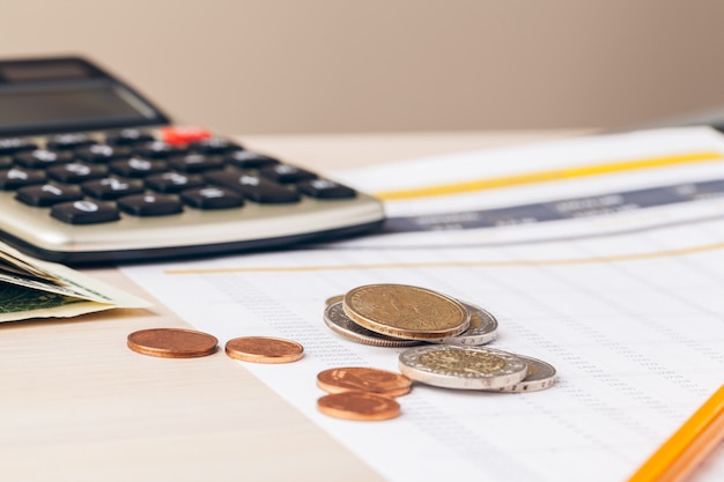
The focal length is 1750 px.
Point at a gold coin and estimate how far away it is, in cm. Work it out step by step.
Location: (406, 311)
Opposite edges: (342, 302), (468, 321)
Size in the image = sqrt((468 - 342)^2 + (321 - 302)^2) = 127 px
Real size: about 2.6 cm
Distance = focal length * real size / size in the image = 1750 * 2.6 / 127 = 35.8 cm
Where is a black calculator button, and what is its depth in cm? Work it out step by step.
Location: (253, 186)
Opposite edges: (206, 175), (300, 198)
Size in the image = sqrt((300 - 206)^2 + (198 - 175)^2) = 97 px
Real size: about 2.5 cm
Distance = focal length * real size / size in the image = 1750 * 2.5 / 97 = 45.1 cm
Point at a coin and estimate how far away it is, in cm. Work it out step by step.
Location: (462, 366)
Opposite edges: (399, 362), (526, 371)
Size in the image = sqrt((526 - 399)^2 + (371 - 362)^2) = 127 px
Real size: about 2.4 cm
Distance = focal length * real size / size in the image = 1750 * 2.4 / 127 = 33.1 cm
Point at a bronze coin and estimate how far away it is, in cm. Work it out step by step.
Location: (363, 380)
Opposite edges: (317, 378), (411, 384)
Size in the image = sqrt((411 - 317)^2 + (384 - 378)^2) = 94 px
Real size: about 1.7 cm
Distance = focal length * real size / size in the image = 1750 * 1.7 / 94 = 31.6 cm
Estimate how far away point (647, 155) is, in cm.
54.6
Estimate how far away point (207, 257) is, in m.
0.417
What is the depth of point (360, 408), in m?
0.308
